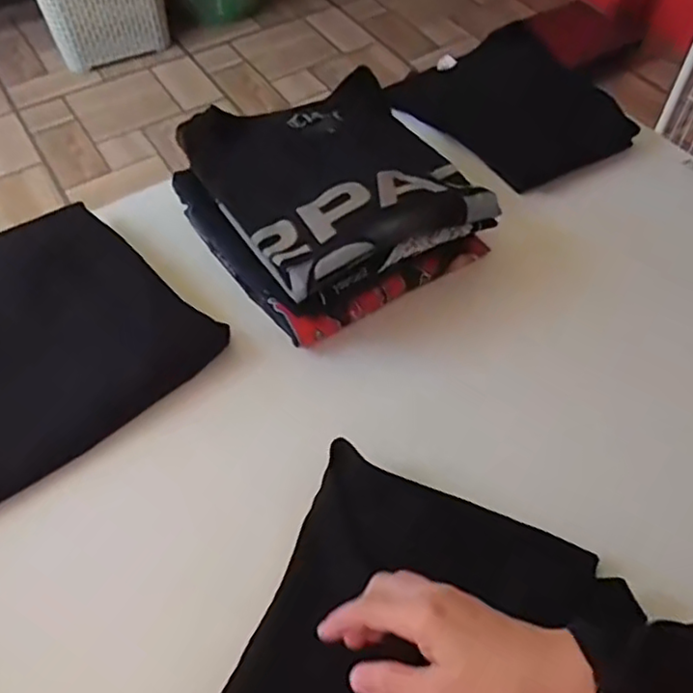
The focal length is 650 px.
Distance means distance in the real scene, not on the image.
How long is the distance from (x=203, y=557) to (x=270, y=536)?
59mm

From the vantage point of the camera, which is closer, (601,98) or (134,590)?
(134,590)

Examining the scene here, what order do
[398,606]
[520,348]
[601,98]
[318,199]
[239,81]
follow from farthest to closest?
[239,81], [520,348], [601,98], [318,199], [398,606]

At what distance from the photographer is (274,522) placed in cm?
56.9

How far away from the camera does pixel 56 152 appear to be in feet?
6.396

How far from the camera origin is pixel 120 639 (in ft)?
1.671

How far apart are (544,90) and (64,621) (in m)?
0.753

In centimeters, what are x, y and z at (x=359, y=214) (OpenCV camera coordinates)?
(1.2, -11.9, 59.2)

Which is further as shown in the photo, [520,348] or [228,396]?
[520,348]

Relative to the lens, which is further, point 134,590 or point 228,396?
point 228,396

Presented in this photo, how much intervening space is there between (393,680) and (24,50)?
8.416 ft

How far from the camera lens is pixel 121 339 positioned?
616 mm

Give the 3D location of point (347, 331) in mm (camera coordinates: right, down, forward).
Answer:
(1, -15, 650)

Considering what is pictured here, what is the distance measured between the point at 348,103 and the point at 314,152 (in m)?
0.097

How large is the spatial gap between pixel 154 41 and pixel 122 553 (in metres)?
2.166

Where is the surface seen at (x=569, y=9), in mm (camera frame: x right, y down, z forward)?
(790, -1193, 2311)

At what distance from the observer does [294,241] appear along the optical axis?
590 mm

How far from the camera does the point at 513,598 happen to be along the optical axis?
1.575 feet

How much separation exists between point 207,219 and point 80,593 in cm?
38.2

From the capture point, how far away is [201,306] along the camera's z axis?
0.664 metres

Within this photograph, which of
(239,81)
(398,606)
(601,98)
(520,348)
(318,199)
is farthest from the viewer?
(239,81)

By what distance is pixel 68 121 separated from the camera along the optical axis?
2025 millimetres

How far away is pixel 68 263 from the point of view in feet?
2.082
